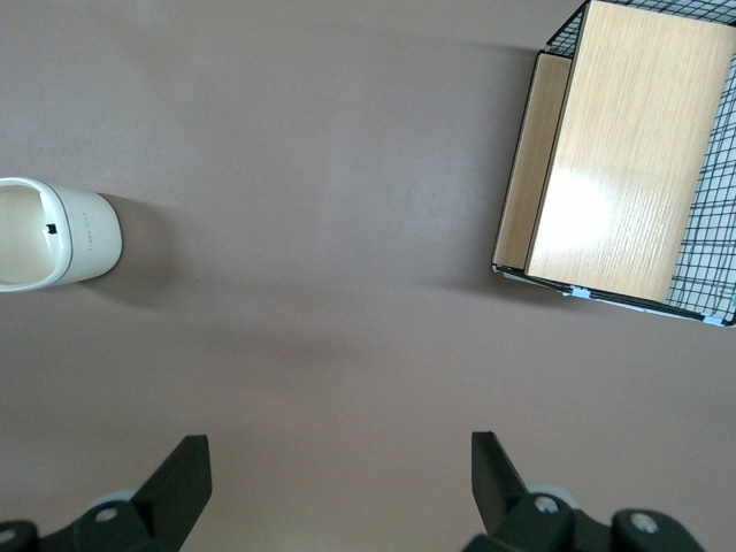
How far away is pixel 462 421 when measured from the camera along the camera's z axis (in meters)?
0.66

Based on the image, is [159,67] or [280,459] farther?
[280,459]

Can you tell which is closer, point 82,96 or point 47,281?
point 47,281

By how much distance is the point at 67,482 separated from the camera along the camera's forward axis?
679 mm

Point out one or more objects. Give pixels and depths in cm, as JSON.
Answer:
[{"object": "can", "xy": [58, 235], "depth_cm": 50.3}]

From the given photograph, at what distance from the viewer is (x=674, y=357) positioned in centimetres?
64.0

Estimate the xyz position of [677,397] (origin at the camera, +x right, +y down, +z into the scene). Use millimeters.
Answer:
(450, 178, 648)

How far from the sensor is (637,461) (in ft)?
2.17

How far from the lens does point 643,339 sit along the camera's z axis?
0.64 m

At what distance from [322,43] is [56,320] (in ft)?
1.81

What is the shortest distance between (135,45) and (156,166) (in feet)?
0.53

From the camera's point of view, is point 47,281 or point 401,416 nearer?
point 47,281

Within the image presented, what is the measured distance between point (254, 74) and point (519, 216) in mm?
408

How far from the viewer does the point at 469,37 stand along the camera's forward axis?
0.59 m

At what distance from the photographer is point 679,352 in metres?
0.64

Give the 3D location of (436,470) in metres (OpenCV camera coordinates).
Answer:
(0.096, 0.294, 0.668)

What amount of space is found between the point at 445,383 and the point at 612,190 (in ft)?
1.12

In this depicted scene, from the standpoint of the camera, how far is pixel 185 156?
0.61 meters
